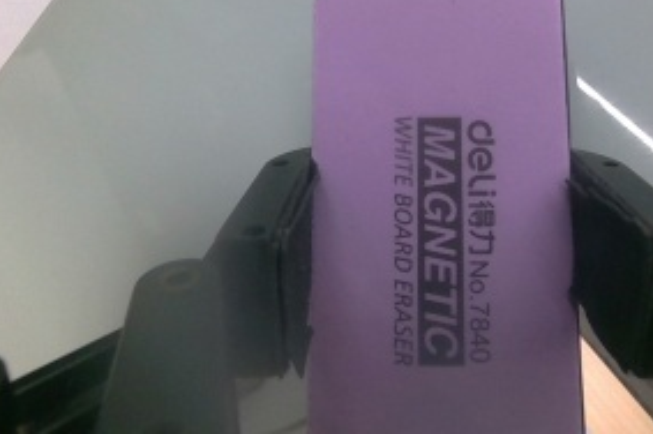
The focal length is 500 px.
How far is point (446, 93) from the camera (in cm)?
8.5
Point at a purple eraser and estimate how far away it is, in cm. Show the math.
Location: (444, 317)
Endpoints: (314, 197), (566, 197)
Size in the image = 566 - 314 = 252 px
Physical size ≈ 4.1 cm
Depth = focal length * physical size / size in the image = 500 * 4.1 / 252 = 8.1 cm
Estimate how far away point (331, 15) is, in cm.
8.9
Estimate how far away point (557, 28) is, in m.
0.09
